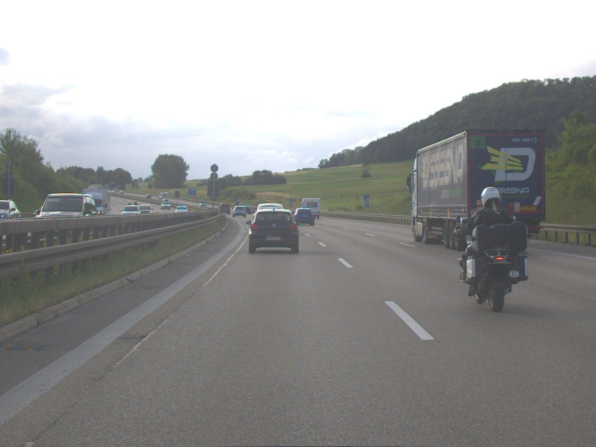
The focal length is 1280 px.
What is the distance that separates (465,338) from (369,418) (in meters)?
5.88

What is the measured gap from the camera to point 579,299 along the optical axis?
20.6m

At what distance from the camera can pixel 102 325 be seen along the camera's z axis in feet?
53.0

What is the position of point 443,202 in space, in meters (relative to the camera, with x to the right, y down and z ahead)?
(5.74, -0.80, 50.12)

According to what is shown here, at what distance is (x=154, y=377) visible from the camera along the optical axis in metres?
11.4

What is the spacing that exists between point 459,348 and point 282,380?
317cm

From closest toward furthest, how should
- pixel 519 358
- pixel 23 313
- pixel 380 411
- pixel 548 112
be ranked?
pixel 380 411 < pixel 519 358 < pixel 23 313 < pixel 548 112

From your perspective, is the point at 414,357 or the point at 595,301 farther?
the point at 595,301

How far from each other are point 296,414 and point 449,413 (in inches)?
44.5

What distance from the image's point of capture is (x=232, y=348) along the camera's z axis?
13.7 metres

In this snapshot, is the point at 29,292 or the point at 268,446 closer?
the point at 268,446

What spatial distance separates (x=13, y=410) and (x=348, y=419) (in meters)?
2.50

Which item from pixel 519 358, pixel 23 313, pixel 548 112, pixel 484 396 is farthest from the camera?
pixel 548 112

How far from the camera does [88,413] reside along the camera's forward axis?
9.37m

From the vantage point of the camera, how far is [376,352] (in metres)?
13.3

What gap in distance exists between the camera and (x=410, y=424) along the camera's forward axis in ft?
29.4

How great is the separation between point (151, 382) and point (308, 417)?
7.27ft

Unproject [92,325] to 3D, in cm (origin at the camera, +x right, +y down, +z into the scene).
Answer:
(-258, 127, 1610)

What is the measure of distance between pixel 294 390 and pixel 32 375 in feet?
8.11

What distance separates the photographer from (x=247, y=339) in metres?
14.5

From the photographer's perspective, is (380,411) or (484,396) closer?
(380,411)

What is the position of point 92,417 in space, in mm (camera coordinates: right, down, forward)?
(-1487, 1392, 9233)

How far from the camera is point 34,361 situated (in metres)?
12.4
